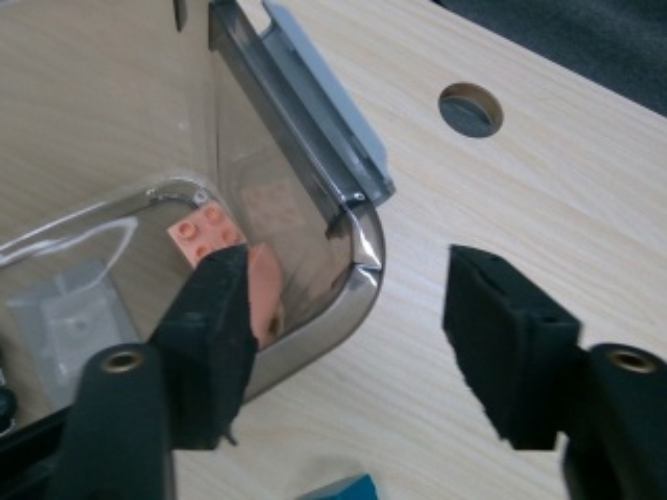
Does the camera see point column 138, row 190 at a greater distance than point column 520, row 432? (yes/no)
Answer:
Yes
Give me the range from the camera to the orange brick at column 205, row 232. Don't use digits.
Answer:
Ten inches
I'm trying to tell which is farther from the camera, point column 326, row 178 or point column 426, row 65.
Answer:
Point column 426, row 65
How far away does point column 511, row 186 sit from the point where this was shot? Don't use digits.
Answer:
Thirteen inches
